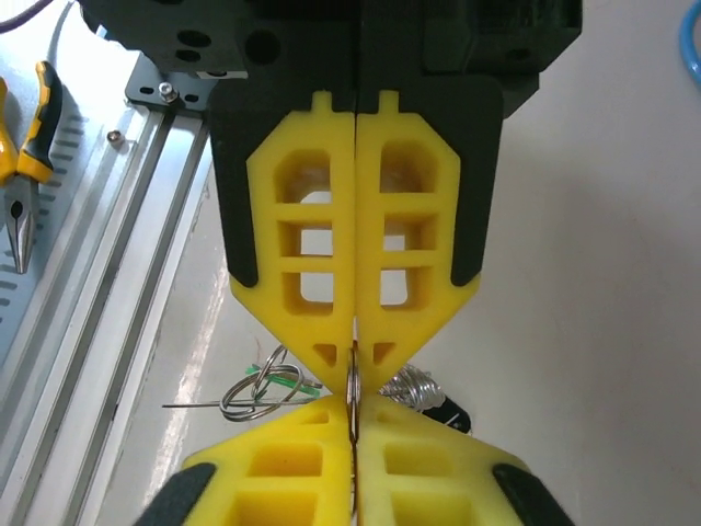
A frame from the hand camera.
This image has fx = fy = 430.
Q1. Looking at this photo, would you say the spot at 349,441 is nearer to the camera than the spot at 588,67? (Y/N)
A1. Y

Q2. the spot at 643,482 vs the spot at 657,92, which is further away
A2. the spot at 657,92

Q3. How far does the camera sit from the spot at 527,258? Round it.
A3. 29 centimeters

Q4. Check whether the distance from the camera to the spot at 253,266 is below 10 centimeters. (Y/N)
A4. Y

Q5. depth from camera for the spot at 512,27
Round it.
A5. 10 centimeters

